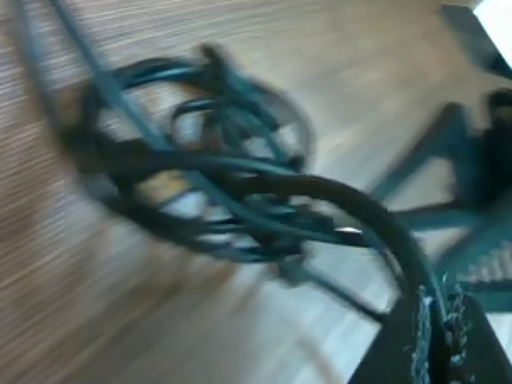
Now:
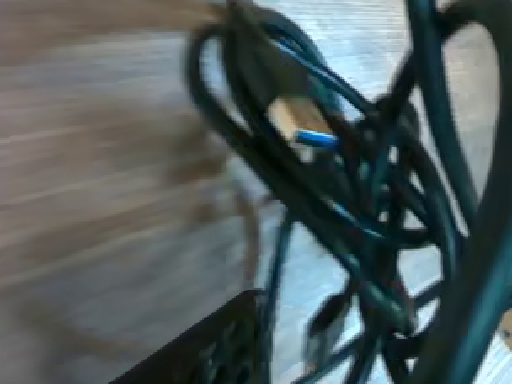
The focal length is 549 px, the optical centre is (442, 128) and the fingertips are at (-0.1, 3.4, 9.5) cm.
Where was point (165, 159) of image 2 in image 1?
[139, 262]
